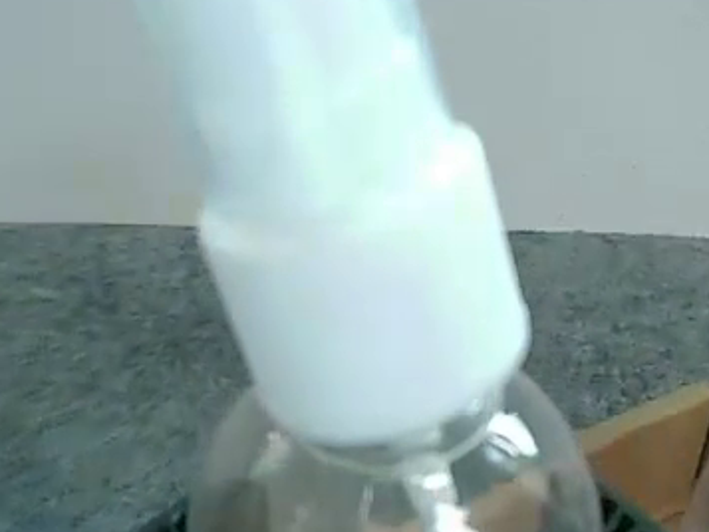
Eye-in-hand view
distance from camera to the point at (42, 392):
26.4 centimeters.
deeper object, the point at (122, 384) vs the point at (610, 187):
The point at (610, 187).
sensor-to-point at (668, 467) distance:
21.4 centimeters.
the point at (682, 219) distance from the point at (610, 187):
3.1 centimeters.
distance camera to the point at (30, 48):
29.5 centimeters.
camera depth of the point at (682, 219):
32.7 centimeters.
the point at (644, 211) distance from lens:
32.5 centimeters.
